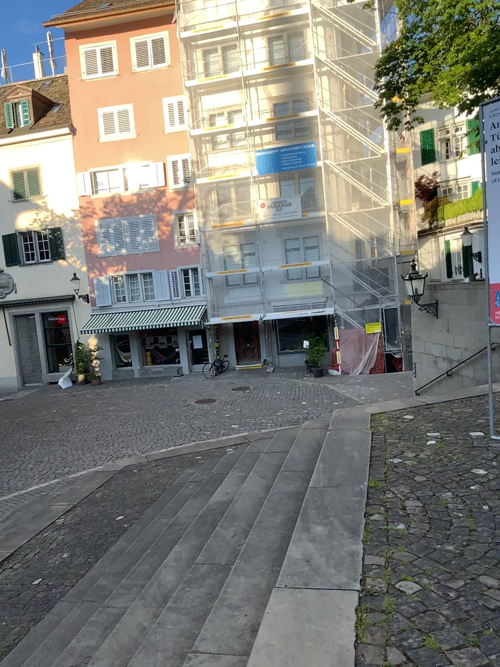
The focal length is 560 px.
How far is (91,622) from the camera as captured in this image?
3404mm

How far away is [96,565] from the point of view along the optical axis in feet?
15.5

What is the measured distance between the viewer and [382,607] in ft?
7.27

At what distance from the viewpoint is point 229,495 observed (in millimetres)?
4586

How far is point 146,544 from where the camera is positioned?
4520 millimetres

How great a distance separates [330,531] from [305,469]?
4.55ft

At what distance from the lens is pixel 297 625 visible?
2100 mm

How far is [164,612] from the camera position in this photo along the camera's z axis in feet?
9.67

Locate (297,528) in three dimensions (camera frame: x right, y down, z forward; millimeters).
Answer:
(259, 1092, 2996)

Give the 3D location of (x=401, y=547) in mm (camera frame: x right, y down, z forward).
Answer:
(744, 1079, 2715)

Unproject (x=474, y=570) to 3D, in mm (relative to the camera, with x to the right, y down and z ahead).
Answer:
(991, 1076, 2447)

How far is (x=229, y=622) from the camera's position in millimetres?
2412

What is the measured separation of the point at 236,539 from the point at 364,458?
1.22 meters

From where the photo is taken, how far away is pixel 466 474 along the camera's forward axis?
11.9 feet
